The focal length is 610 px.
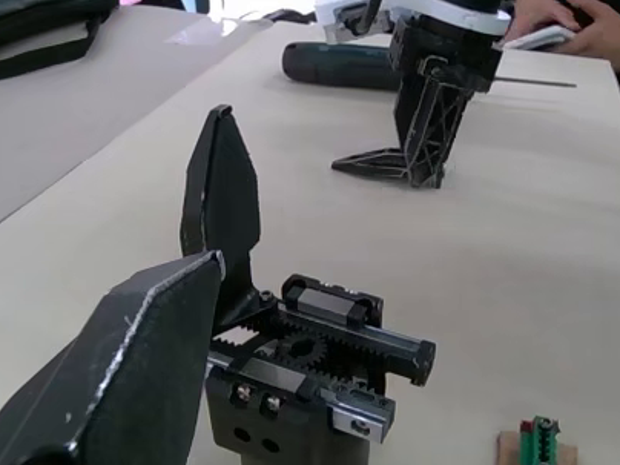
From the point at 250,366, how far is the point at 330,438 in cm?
3.3

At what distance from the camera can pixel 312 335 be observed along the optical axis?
202 millimetres

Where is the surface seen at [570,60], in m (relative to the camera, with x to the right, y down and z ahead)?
(0.316, -0.209, 0.701)

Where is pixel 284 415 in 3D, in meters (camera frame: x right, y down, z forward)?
(-0.007, 0.052, 0.174)

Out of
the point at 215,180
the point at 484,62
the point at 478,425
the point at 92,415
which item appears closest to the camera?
the point at 92,415

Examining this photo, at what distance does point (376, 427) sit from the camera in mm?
173

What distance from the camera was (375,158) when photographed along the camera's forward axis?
41.9cm

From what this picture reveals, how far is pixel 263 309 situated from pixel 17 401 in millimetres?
139

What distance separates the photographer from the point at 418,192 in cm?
40.8

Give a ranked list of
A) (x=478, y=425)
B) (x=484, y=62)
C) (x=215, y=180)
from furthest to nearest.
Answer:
1. (x=484, y=62)
2. (x=478, y=425)
3. (x=215, y=180)

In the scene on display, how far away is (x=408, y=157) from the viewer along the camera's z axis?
0.386m

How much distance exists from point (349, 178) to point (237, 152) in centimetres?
25.4

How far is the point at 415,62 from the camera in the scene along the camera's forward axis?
353 millimetres

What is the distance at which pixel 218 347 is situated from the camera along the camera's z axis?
7.81 inches

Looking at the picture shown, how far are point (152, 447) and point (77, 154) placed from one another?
440 mm

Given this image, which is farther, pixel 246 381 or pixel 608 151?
pixel 608 151

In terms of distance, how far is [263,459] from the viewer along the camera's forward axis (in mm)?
192

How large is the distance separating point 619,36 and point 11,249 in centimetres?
74.4

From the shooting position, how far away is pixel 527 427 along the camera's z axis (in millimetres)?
228

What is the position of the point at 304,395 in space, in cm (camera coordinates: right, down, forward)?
(-0.1, 4.7, 17.5)

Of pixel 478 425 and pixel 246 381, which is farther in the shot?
pixel 478 425

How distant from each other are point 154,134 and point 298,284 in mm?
330
